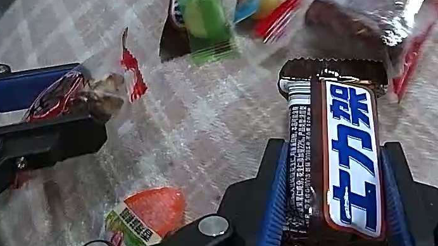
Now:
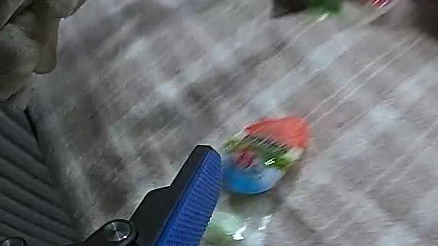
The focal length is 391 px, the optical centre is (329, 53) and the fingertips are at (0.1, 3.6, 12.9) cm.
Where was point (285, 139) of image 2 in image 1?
[157, 216]
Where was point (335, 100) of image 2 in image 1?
[216, 166]
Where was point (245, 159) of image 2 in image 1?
[116, 240]
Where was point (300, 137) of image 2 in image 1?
[176, 213]
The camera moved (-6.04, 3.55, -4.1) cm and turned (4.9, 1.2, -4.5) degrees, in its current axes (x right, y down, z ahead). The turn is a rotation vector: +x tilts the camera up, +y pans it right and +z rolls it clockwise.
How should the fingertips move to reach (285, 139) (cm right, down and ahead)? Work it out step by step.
In image 1: (157, 216)
Lens distortion: too large to triangulate
Depth by eye ≈ 17.2 cm
Right of the camera = (x − centre x) × depth ÷ focal length = (285 − 329) × 17.2 ÷ 391 = -1.9 cm
Down from the camera = (y − centre y) × depth ÷ focal length = (139 − 53) × 17.2 ÷ 391 = 3.8 cm
From the fingertips = (right, down, depth) − fingertips = (-1.9, 3.8, 17.2) − (0.1, 3.6, 12.9) = (-2.0, 0.2, 4.3) cm
Between the fingers? no
